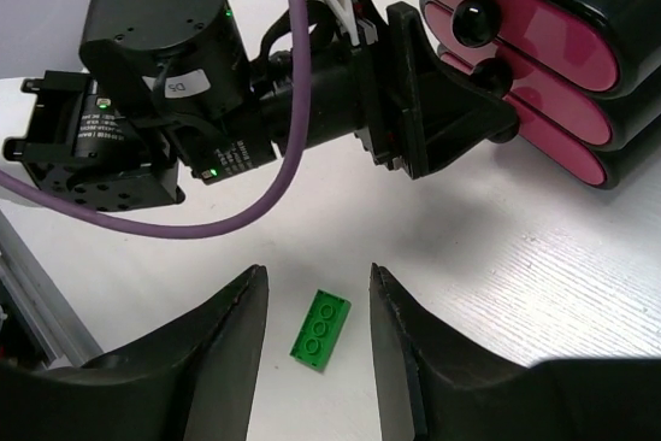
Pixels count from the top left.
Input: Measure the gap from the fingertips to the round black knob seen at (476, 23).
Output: ~21.7 cm.
